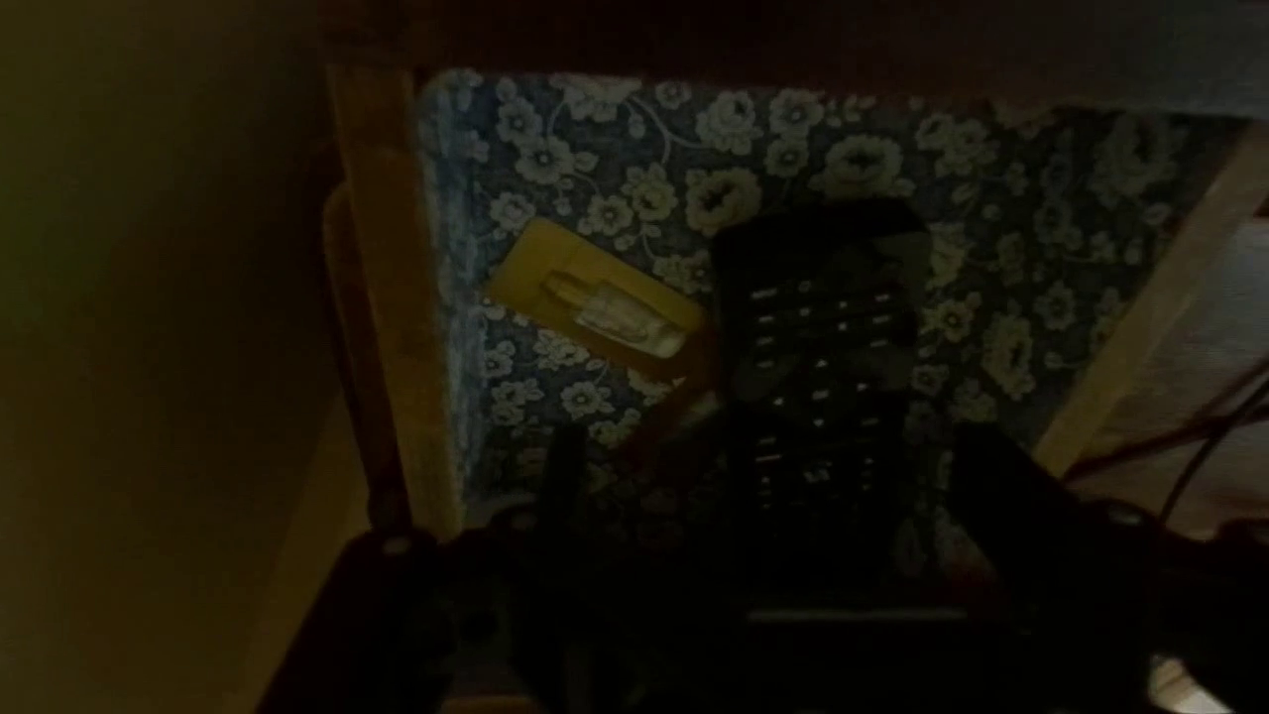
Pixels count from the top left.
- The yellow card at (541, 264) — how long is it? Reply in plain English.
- Estimated 2.8 inches.
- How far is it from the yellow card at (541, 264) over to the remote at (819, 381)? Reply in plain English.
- It comes to 3.3 inches.
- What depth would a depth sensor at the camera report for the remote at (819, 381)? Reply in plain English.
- Depth: 8.0 inches.
